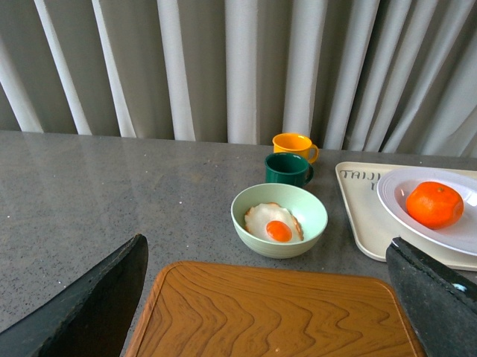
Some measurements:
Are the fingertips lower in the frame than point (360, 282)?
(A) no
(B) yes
A
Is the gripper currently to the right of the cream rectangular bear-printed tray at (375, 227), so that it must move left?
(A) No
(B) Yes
A
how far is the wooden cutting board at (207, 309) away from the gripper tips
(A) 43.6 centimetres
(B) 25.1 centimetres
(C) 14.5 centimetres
B
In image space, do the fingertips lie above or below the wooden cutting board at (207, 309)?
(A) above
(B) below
A
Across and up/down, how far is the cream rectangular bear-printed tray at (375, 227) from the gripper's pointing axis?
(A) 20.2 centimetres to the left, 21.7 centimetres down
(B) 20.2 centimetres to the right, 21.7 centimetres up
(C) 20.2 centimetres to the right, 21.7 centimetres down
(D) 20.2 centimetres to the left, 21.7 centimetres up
C
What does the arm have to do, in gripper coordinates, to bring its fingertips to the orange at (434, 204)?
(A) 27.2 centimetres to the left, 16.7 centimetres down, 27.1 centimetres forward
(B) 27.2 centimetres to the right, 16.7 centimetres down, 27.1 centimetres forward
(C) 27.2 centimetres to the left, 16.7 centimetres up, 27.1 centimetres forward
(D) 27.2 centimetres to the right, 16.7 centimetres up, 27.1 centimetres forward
B
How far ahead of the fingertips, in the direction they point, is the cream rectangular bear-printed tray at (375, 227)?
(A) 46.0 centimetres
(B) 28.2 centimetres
B
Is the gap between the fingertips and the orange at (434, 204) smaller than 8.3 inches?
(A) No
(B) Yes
A
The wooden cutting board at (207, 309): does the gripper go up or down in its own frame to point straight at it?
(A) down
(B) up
A
